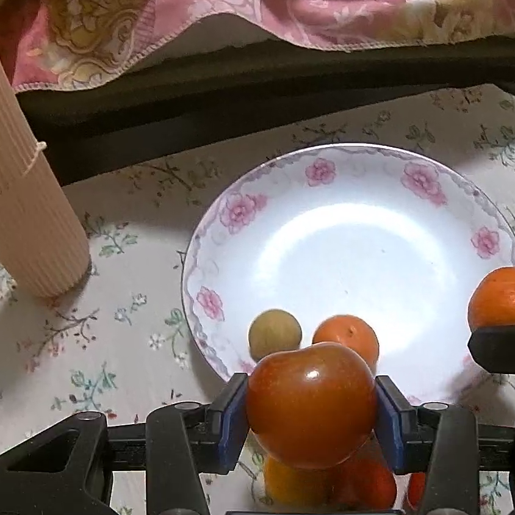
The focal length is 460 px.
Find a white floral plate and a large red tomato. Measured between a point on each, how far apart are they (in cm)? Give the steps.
White floral plate: at (383, 235), depth ≈ 27.2 cm
Large red tomato: at (312, 398), depth ≈ 11.8 cm
Difference across the image ≈ 7.1 cm
Depth difference = 27.2 − 11.8 = 15.4 cm
Straight-line distance = √(difference across the image² + depth difference²) = √(7.1² + 15.4²) = 17.0 cm
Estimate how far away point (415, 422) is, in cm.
10.9
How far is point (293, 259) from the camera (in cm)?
26.5
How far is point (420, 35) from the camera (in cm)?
25.0
